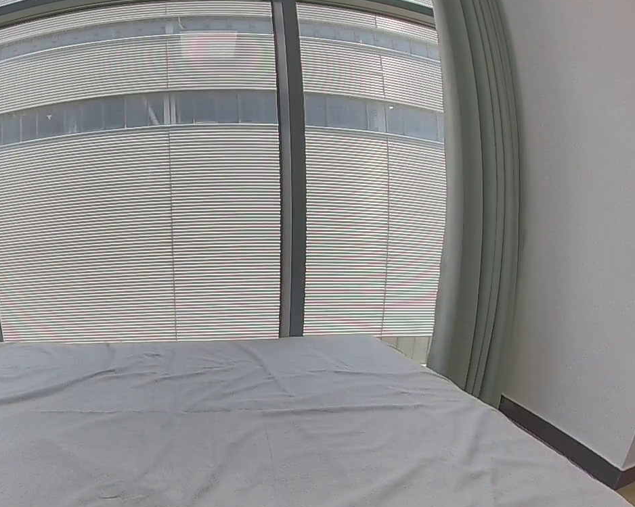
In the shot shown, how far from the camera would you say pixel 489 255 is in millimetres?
1660

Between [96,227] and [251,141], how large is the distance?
0.796m

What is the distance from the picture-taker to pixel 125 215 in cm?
140.0

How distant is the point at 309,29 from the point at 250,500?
1.846 m

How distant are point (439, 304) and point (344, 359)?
0.673 m

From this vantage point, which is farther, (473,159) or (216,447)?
(473,159)

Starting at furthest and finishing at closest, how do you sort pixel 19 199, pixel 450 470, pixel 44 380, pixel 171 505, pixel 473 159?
1. pixel 473 159
2. pixel 19 199
3. pixel 44 380
4. pixel 450 470
5. pixel 171 505

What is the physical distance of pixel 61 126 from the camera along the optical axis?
4.306 feet

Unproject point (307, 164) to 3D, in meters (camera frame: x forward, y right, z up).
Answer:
(1.575, -0.035, 0.383)

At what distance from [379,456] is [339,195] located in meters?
1.187

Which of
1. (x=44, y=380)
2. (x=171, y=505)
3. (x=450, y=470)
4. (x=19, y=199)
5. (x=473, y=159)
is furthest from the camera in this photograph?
(x=473, y=159)

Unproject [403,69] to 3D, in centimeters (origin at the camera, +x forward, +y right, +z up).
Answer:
(174.1, 45.2, 89.3)

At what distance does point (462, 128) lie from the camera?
1.664 meters

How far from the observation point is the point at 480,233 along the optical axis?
1.668 m

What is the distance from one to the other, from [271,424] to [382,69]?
65.09 inches

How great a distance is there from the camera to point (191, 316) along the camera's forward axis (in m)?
1.491

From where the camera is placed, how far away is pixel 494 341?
1.660 meters

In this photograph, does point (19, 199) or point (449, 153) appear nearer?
point (19, 199)

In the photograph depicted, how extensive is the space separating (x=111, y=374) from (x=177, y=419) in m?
0.379

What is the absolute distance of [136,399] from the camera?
0.730 m

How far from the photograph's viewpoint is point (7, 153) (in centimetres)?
122.0

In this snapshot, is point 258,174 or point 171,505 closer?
point 171,505

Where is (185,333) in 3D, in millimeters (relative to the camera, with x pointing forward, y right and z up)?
(1479, -586, -351)
